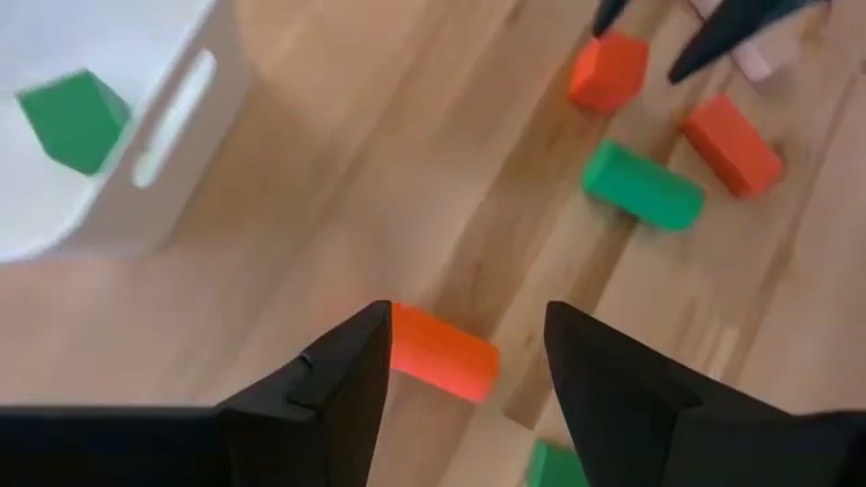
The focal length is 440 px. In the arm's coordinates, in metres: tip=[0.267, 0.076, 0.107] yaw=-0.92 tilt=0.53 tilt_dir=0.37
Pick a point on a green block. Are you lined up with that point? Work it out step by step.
Green block: pixel (75, 121)
Spot straight below the gripper: (424, 320)
Error right in the picture ≈ -0.153 m
Error up in the picture ≈ 0.084 m
Picture right, in the arm's axes = (cos(yaw), sin(yaw)) = (cos(-0.92), sin(-0.92)) = (0.606, -0.796)
Picture up, in the arm's axes = (-sin(yaw), cos(yaw)) = (0.796, 0.606)
Move = error right × picture right + error up × picture up = -0.153 × (0.606, -0.796) + 0.084 × (0.796, 0.606) = (-0.026, 0.173) m
Goal = tip + move = (0.267, 0.076) + (-0.026, 0.173) = (0.241, 0.249) m
Length of the move = √((-0.026)² + 0.173²) = 0.175 m
Lined up (within 0.02 m)? 0.175 ≥ 0.02, so no
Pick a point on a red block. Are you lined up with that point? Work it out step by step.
Red block: pixel (440, 355)
Spot straight below the gripper: (424, 320)
Error right in the picture ≈ 0.007 m
Error up in the picture ≈ -0.015 m
Picture right, in the arm's axes = (cos(yaw), sin(yaw)) = (cos(-0.92), sin(-0.92)) = (0.606, -0.796)
Picture up, in the arm's axes = (-sin(yaw), cos(yaw)) = (0.796, 0.606)
Move = error right × picture right + error up × picture up = 0.007 × (0.606, -0.796) + (-0.015) × (0.796, 0.606) = (-0.008, -0.015) m
Goal = tip + move = (0.267, 0.076) + (-0.008, -0.015) = (0.259, 0.061) m
Length of the move = √((-0.008)² + (-0.015)²) = 0.017 m
Lined up (within 0.02 m)? 0.017 < 0.02, so yes
